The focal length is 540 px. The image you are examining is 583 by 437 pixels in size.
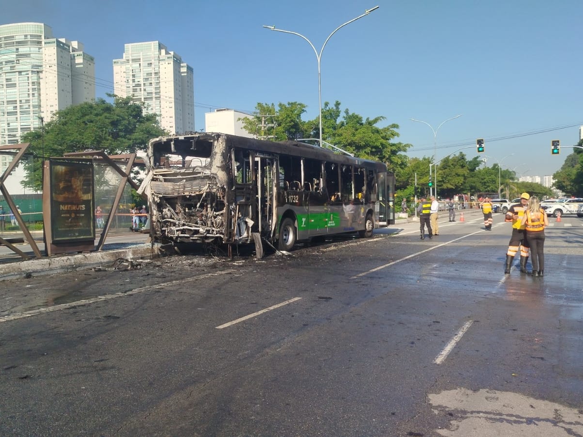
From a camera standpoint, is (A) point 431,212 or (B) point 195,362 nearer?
(B) point 195,362

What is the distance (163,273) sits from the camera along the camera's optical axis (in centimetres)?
1137

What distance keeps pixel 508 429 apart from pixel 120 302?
594cm

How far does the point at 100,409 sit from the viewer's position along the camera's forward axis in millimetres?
4063

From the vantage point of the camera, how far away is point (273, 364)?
526 centimetres

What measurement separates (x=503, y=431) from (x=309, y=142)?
45826 mm

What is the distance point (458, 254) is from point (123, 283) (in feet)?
31.2

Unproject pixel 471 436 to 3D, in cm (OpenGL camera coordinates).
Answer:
(124, -151, -383)

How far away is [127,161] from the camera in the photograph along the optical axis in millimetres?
14476

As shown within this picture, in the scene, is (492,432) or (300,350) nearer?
(492,432)

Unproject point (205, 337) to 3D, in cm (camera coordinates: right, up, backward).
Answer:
(-98, -137, -619)

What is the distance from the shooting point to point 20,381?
4.64 meters

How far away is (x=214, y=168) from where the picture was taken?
1277 centimetres

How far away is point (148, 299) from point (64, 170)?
5.59 m

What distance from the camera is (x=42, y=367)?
5.01 metres

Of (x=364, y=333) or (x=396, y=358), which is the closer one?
(x=396, y=358)

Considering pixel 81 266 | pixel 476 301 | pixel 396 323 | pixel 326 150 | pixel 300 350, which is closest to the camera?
pixel 300 350

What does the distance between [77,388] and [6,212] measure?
10.3 m

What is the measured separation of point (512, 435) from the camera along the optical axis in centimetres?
386

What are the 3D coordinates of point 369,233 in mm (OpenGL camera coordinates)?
(3086, -600, -21816)

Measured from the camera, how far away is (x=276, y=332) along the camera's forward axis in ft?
21.2

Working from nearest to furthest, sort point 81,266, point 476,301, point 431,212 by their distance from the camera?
1. point 476,301
2. point 81,266
3. point 431,212

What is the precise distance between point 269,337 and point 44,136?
40.6m
